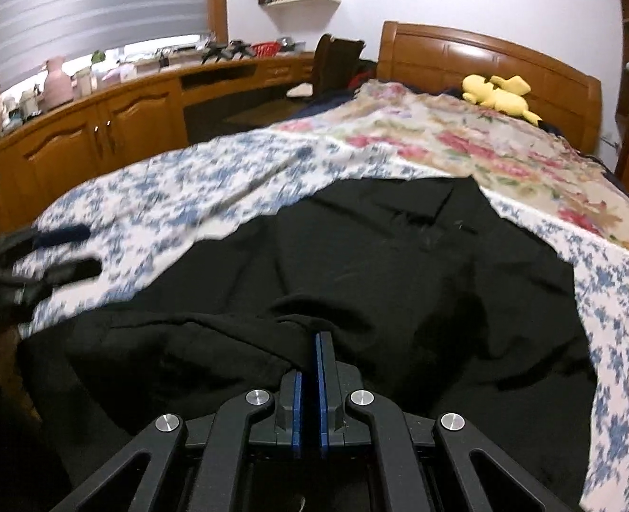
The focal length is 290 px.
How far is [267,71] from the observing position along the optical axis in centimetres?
138.4

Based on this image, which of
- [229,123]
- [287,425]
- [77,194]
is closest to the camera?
[287,425]

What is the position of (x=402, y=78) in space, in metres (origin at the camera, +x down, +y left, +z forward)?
(-1.049, -0.520, 1.484)

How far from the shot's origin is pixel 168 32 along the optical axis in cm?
111.7

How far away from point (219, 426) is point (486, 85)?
5.678 ft

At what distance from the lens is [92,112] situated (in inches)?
28.65

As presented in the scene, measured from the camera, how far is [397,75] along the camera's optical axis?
4.882 feet

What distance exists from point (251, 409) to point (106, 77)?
1.343m

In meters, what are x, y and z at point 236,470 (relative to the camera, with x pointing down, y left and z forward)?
(0.047, 0.017, 0.052)

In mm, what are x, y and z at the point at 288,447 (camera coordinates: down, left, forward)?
(50, 6, 66)

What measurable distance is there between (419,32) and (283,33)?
969 mm

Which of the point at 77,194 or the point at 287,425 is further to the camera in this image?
the point at 77,194

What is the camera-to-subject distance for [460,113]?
1115 millimetres

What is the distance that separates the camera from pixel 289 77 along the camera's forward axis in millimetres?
1537

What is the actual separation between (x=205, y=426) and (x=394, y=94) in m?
1.478

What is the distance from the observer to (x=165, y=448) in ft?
0.184

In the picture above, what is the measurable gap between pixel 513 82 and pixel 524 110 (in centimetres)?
19.5

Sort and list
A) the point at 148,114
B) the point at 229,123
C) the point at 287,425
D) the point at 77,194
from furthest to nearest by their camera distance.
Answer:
the point at 229,123
the point at 148,114
the point at 77,194
the point at 287,425

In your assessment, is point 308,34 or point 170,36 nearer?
point 170,36

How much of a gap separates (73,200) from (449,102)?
1433 millimetres

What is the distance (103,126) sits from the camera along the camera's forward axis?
79.3 cm

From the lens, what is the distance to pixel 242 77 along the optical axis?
4.259 feet

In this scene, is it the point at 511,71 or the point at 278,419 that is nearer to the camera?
the point at 278,419
